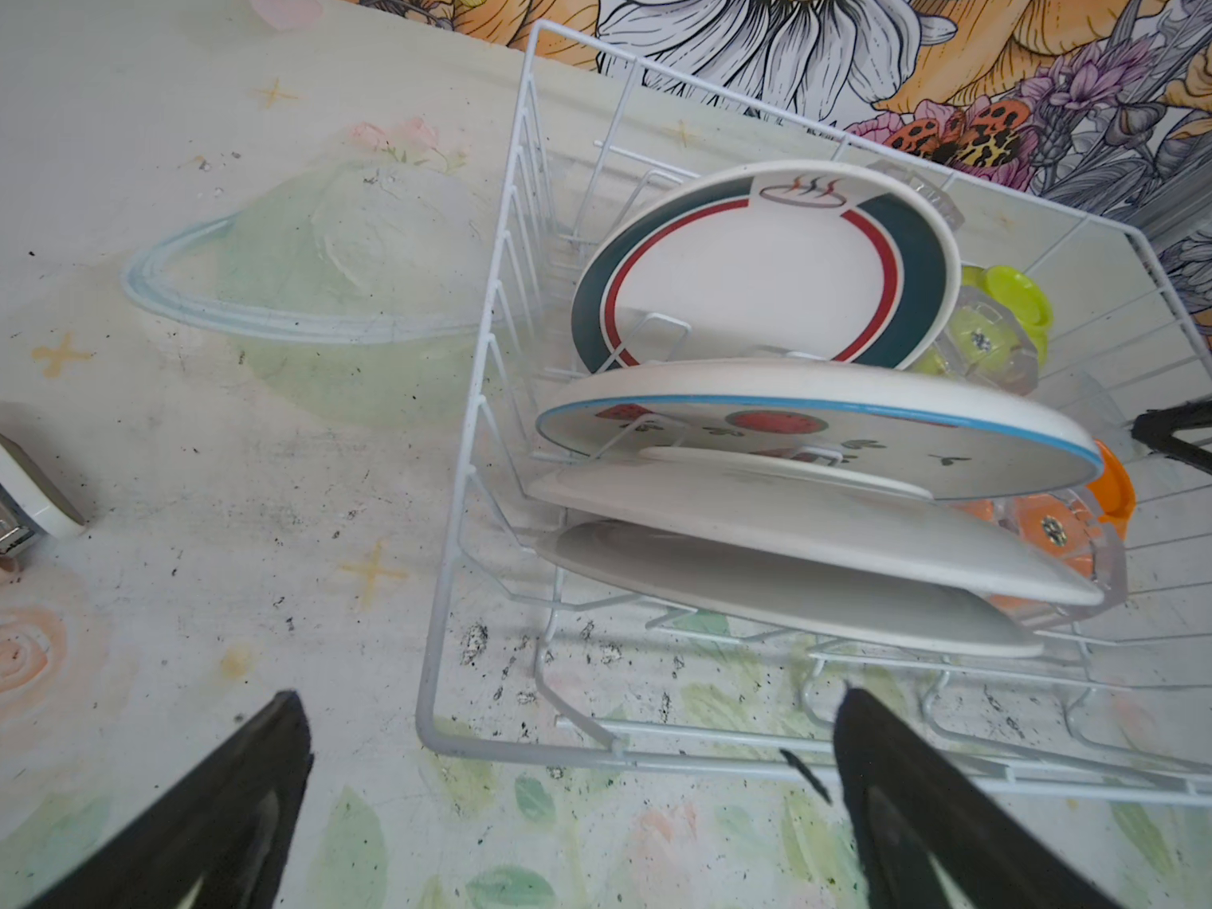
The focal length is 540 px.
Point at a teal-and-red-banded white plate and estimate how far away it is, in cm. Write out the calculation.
Location: (794, 256)
Endpoints: (588, 266), (959, 262)
Size in the image = √((959 − 588)² + (266 − 262)²) = 371 px
True size ≈ 15.0 cm
Depth = focal length × true size / size in the image = 540 × 15.0 / 371 = 21.8 cm
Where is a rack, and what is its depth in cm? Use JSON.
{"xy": [570, 648], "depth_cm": 27.2}
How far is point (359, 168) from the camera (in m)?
0.369
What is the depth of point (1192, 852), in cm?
31.8
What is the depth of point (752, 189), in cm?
21.0
